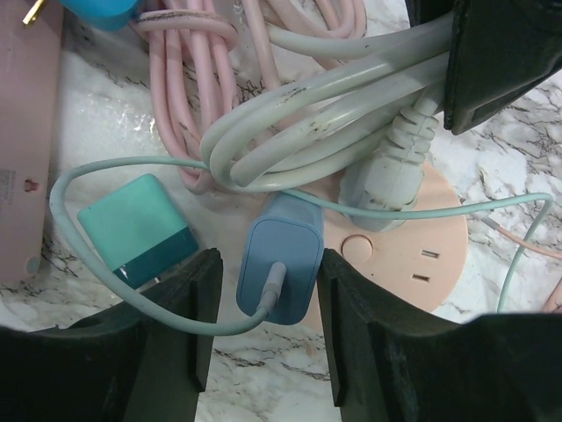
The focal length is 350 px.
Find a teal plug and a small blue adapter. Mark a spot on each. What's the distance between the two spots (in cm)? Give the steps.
Teal plug: at (137, 230), depth ~ 16.0 cm
Small blue adapter: at (285, 235), depth ~ 12.2 cm
Gap across the image ~ 6.9 cm
Depth gap = 16.0 - 12.2 = 3.8 cm
Straight-line distance = sqrt(gap across the image**2 + depth gap**2) = sqrt(6.9**2 + 3.8**2) = 7.9 cm
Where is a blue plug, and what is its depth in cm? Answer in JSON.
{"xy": [108, 15], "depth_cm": 13.9}
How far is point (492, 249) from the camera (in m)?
0.23
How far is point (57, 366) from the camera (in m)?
0.05
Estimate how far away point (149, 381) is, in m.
0.07
